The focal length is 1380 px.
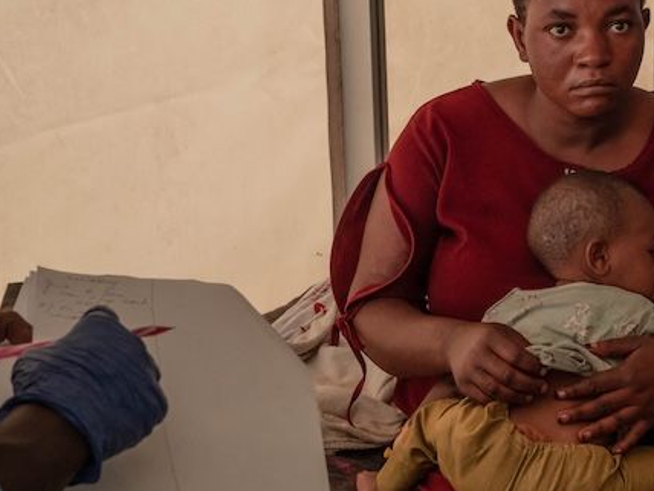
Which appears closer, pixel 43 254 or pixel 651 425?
pixel 651 425

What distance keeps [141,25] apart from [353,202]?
0.95 meters

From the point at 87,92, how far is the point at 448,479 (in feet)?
4.31

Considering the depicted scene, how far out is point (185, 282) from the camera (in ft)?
5.59

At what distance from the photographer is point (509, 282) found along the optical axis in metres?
2.19

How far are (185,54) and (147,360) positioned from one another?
6.77ft

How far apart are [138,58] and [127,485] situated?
1.92 metres

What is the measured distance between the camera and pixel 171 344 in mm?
1514

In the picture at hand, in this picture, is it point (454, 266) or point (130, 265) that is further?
point (130, 265)

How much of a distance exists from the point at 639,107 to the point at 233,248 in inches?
54.6

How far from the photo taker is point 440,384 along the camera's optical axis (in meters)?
2.17

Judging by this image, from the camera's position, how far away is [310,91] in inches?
142

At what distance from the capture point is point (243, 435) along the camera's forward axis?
1410mm

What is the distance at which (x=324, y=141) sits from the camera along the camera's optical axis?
3692 mm

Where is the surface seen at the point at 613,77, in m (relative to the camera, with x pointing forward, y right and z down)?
(2.14, 0.45, -0.27)

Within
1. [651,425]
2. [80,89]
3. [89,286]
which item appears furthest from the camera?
[80,89]

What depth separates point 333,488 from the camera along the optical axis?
2421 millimetres

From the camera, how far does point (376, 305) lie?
2.25 meters

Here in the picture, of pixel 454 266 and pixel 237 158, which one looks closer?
pixel 454 266

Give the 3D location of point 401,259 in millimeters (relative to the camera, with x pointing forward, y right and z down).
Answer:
(2252, 122, 22)

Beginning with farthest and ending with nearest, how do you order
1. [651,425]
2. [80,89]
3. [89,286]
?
[80,89] → [651,425] → [89,286]

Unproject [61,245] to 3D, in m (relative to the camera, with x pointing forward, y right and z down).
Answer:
(3.01, -0.56, 0.00)

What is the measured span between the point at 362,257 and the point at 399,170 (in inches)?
6.2
